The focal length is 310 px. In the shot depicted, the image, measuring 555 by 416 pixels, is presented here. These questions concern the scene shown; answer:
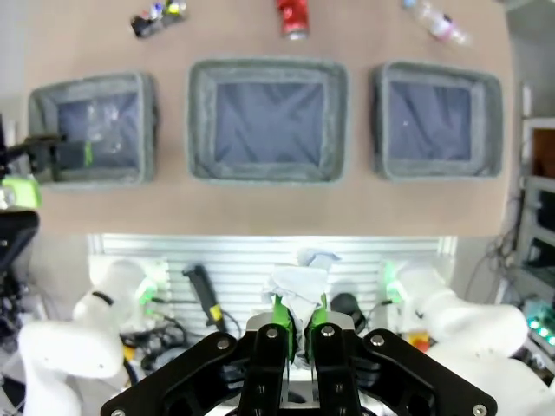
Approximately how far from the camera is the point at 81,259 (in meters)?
1.60

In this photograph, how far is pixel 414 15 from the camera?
54.7 centimetres

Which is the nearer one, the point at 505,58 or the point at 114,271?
the point at 505,58

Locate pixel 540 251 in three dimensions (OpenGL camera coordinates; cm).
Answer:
(155.9, -22.1, -141.1)

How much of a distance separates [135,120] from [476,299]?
2.06 meters

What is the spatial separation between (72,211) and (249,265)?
1.544 ft

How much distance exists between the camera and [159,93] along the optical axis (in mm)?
588

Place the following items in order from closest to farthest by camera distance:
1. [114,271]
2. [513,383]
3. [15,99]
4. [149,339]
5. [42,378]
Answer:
[513,383] < [42,378] < [114,271] < [149,339] < [15,99]

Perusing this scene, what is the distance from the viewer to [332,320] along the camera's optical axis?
127 mm

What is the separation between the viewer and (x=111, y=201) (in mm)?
639

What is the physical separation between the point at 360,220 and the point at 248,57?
15.42 inches

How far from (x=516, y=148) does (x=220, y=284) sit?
5.951ft

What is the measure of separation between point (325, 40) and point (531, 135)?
1.72m

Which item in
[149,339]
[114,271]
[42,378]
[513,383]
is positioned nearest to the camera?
[513,383]

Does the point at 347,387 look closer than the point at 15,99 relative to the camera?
Yes

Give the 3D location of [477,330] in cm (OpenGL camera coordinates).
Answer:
(38.3, -22.2, -49.7)

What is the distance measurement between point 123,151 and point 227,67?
0.28 meters

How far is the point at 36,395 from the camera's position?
1.269 feet

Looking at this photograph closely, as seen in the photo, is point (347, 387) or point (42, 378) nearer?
point (347, 387)

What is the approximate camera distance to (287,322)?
0.13m

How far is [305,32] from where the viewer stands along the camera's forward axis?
1.782 ft

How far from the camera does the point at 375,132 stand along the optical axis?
1.960ft

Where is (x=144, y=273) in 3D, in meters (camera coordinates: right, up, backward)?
(-0.365, -0.162, -0.820)
